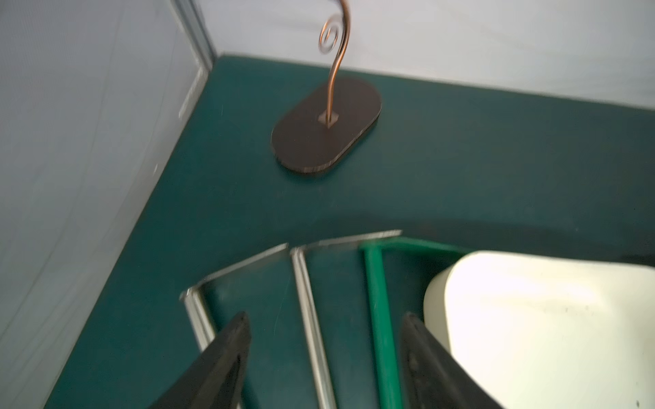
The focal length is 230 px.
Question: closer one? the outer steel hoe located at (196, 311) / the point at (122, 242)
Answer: The outer steel hoe located at (196, 311), it seems.

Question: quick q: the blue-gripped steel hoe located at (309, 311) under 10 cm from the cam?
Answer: Nope

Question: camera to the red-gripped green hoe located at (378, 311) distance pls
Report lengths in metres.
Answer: About 0.260 m.

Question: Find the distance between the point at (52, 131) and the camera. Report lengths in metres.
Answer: Close to 0.252 m.

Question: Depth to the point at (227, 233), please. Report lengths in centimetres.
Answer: The camera is 32.2 cm from the point at (227, 233).

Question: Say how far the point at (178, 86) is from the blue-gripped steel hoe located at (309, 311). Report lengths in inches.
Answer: Just about 17.1 in.

